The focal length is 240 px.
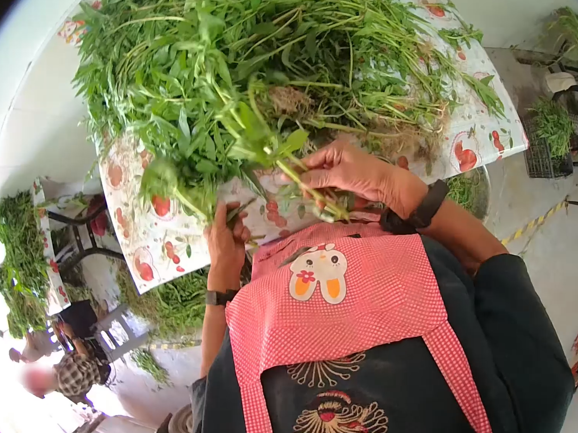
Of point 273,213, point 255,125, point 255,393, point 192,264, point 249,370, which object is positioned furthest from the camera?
point 192,264

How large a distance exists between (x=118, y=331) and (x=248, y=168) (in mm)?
2332

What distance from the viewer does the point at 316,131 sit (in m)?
0.471

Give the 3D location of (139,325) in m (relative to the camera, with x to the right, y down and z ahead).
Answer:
(-1.275, 0.890, 1.564)

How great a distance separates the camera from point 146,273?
58.3 centimetres

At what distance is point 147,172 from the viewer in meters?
0.393

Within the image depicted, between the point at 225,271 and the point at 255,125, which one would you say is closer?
the point at 255,125

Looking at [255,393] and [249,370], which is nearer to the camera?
[255,393]

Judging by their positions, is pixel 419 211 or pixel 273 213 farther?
pixel 273 213

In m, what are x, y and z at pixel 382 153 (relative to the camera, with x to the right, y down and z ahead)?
(0.194, -0.135, 0.462)

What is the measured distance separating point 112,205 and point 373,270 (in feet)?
2.381

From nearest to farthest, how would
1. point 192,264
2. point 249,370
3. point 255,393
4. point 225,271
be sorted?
point 255,393, point 249,370, point 225,271, point 192,264

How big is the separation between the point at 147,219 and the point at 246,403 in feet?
1.830

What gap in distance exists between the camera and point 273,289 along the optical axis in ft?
0.781

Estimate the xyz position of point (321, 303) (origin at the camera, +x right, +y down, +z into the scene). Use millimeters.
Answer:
(30, 82, 212)

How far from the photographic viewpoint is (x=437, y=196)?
0.258 metres

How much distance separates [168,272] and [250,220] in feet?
0.951

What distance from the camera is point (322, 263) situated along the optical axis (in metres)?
0.267

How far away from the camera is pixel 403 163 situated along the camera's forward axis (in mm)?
462

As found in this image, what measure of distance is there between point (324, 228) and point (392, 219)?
111mm

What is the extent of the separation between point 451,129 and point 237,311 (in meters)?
0.564

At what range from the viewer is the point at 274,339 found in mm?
178

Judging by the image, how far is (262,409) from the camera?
14.2 centimetres
